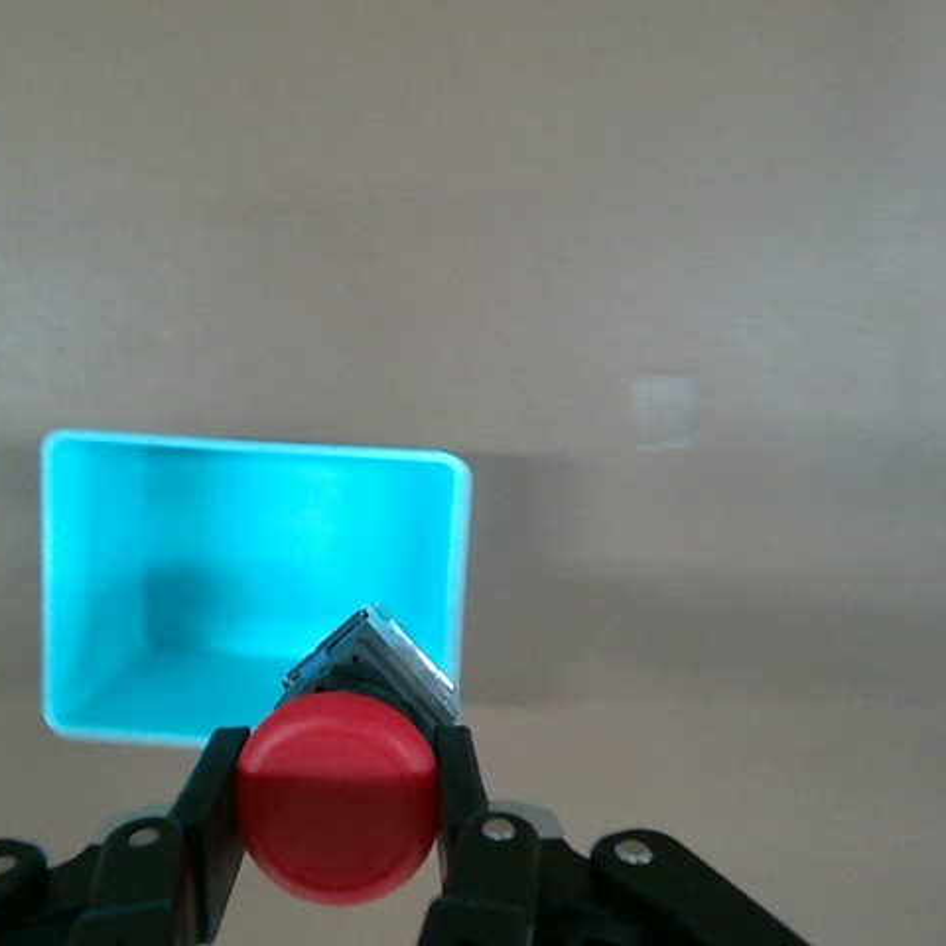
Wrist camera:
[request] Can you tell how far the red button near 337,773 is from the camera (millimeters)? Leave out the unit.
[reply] 135
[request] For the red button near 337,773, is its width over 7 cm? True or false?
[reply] False.
